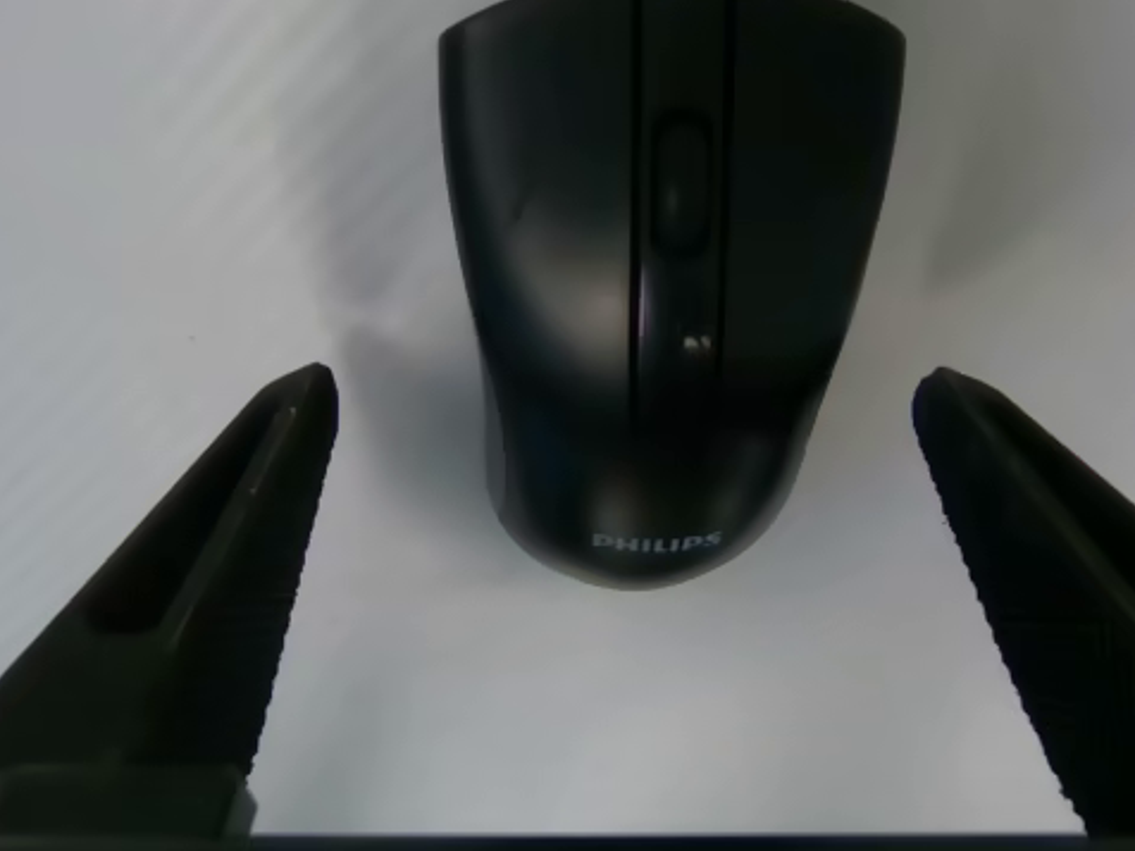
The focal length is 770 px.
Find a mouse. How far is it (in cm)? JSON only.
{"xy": [671, 120], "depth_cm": 9.0}
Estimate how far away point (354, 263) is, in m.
0.129
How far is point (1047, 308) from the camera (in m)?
0.139
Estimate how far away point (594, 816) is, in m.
0.232
